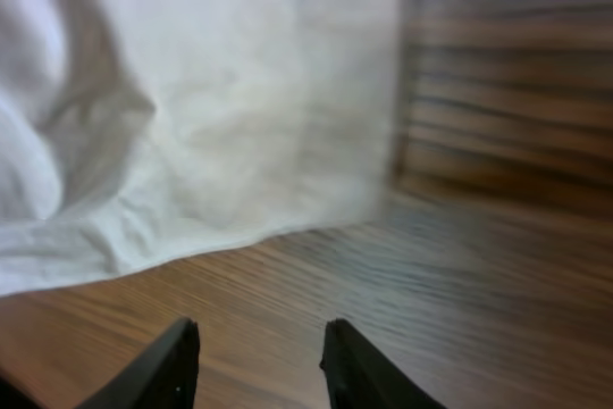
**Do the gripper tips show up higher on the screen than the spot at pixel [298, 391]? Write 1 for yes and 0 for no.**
1

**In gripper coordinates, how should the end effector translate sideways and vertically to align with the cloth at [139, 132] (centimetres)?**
5 to the left, 3 up

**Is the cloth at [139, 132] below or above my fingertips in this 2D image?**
above

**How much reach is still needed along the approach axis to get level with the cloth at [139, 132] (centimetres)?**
8

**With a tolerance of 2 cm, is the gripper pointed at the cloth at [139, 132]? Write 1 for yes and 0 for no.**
0

